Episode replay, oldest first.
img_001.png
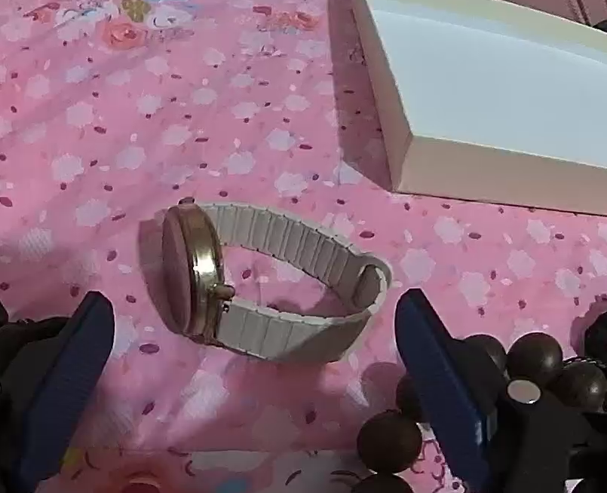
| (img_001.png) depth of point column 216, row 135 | 224mm. |
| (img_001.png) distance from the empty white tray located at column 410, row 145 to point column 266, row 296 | 89mm. |
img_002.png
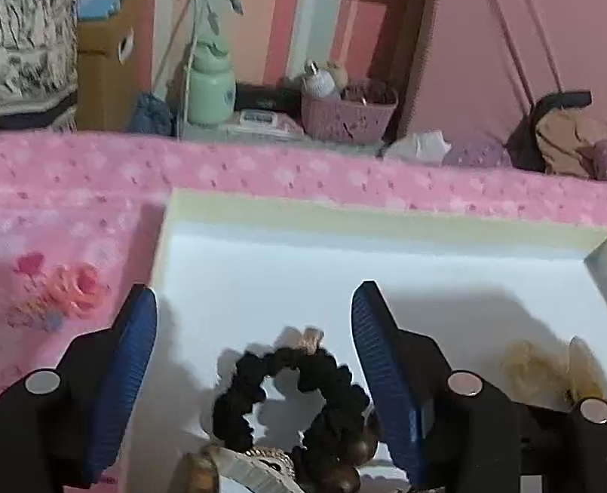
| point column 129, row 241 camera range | 254mm. |
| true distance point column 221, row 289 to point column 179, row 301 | 24mm. |
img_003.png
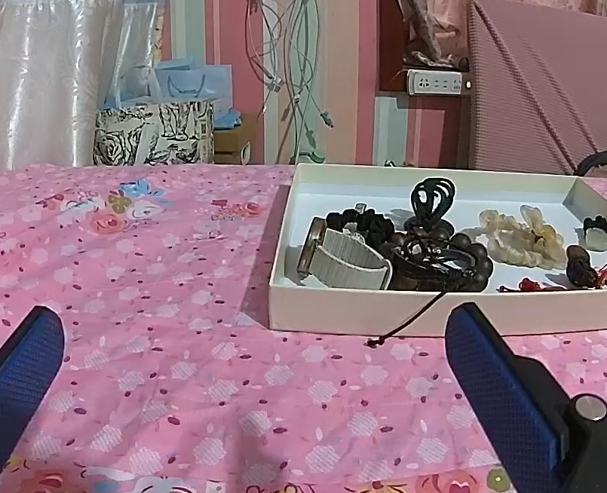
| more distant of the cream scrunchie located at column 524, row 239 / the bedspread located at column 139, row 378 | The cream scrunchie. |
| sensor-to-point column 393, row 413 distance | 226mm. |
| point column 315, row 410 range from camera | 227mm. |
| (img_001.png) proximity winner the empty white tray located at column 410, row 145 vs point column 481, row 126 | The empty white tray located at column 410, row 145. |
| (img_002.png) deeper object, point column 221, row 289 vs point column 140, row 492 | Point column 221, row 289. |
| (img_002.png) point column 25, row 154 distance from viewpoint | 280mm. |
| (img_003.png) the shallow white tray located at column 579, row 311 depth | 272mm. |
